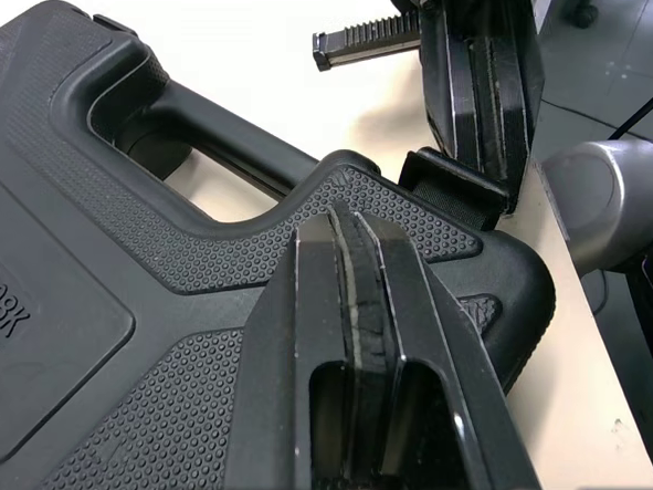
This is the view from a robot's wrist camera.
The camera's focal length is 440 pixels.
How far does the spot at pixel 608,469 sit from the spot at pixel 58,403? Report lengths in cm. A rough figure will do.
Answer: Looks like 14 centimeters.
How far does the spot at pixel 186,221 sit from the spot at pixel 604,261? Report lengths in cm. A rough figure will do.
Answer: Looks like 31 centimeters.
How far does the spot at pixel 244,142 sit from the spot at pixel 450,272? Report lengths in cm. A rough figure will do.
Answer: Looks like 9 centimeters.
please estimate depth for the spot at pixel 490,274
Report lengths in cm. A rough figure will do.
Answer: 9 centimeters or so.
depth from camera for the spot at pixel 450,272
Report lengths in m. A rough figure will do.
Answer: It's about 0.09 meters away.
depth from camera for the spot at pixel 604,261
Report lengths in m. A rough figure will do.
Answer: Roughly 0.31 meters.
